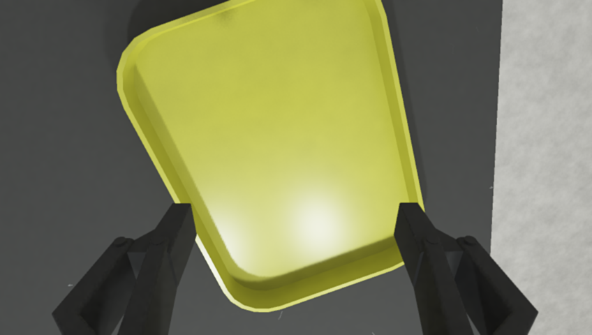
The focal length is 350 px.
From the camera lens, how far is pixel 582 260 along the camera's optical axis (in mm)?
1382

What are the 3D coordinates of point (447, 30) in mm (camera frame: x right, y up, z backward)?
(113, 102, -258)

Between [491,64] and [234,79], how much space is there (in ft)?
0.658

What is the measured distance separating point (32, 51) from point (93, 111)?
50 millimetres

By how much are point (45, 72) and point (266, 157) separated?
0.531 feet

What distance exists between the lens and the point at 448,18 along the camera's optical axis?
0.835ft

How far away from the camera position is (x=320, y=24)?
0.242 metres

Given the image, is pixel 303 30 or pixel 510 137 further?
pixel 510 137

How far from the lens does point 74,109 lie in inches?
9.67

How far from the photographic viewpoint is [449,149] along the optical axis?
29.6 centimetres

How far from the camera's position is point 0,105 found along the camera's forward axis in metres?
0.238

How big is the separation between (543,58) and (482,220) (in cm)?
98.2

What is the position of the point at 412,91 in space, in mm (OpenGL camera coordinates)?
(92, 60, -272)

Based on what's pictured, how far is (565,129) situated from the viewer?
1.142 m

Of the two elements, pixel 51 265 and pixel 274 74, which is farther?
pixel 51 265

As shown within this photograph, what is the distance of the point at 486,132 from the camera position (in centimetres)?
29.4

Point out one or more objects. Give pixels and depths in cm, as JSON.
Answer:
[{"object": "tray", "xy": [278, 141], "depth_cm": 27.1}]

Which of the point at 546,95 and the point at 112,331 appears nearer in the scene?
the point at 112,331
